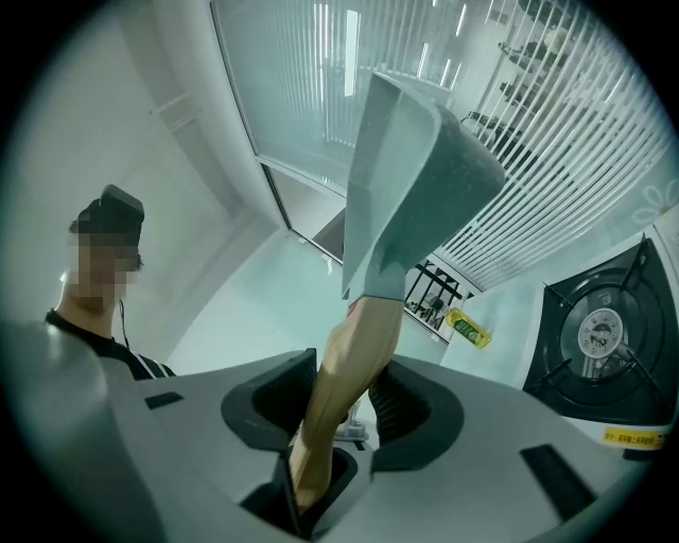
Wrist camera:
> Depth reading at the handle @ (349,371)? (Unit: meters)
0.08 m
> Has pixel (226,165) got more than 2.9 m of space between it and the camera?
no
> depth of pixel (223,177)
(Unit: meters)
1.59 m
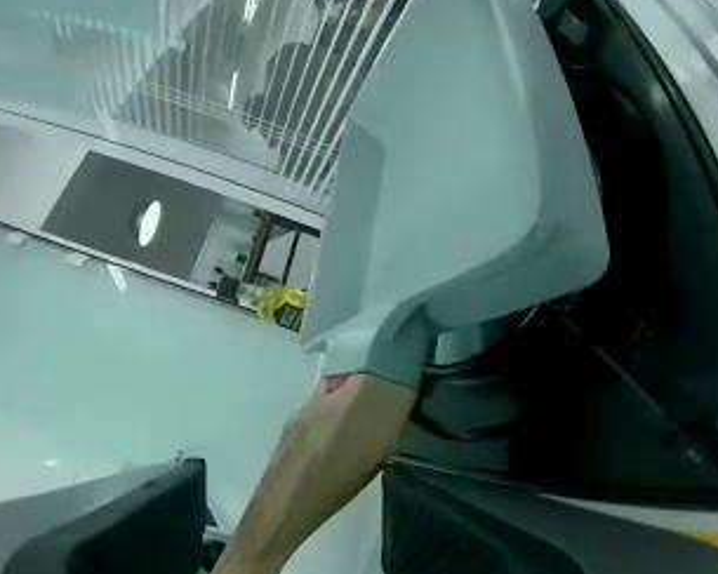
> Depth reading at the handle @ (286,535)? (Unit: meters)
0.09 m
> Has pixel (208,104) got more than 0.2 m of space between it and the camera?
yes
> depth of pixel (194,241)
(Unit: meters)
1.79 m
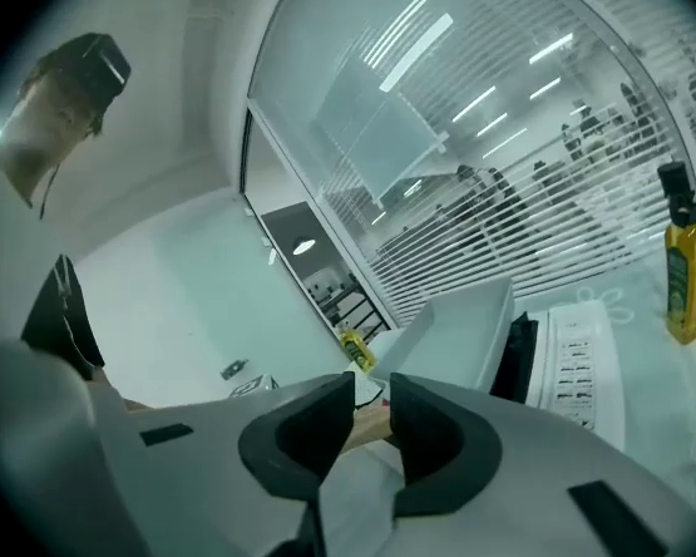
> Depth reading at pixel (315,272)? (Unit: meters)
2.04 m
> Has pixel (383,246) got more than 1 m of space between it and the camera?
no
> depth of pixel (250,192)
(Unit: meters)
1.70 m
